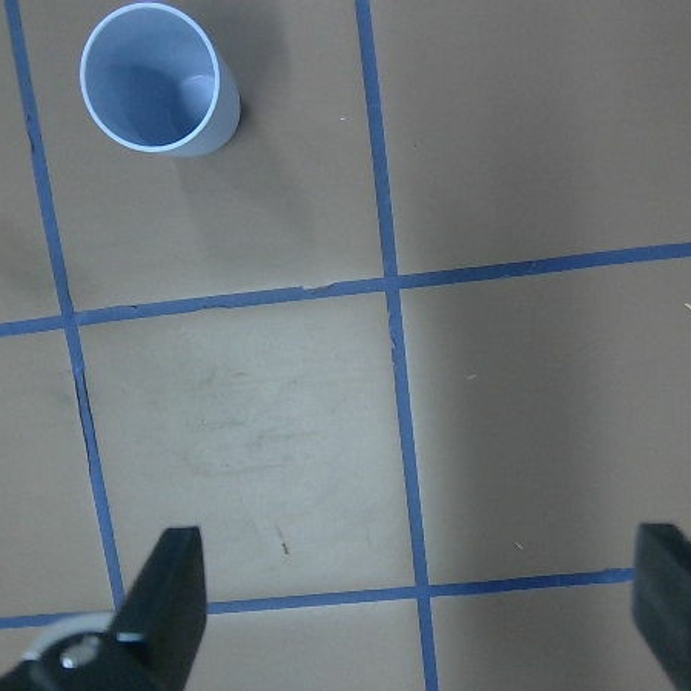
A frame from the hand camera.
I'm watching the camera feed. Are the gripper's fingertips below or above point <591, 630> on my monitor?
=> above
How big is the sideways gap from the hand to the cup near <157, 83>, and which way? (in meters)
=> 0.155 m left
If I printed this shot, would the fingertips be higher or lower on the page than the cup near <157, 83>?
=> lower
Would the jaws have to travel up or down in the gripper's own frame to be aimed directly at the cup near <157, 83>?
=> up
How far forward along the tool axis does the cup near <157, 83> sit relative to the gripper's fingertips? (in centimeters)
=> about 34.6 cm
